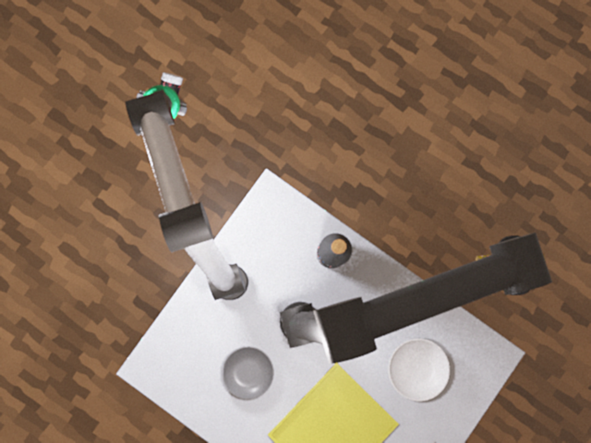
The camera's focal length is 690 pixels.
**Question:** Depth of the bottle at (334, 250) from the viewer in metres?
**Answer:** 1.44 metres.

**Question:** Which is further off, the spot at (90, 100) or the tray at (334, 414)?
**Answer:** The spot at (90, 100).

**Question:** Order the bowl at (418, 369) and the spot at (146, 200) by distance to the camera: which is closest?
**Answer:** The bowl at (418, 369).

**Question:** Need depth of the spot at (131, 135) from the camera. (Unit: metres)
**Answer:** 2.63 metres.

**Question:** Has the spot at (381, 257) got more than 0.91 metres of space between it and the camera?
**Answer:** Yes.

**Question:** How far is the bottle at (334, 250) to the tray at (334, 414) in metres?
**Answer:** 0.49 metres.

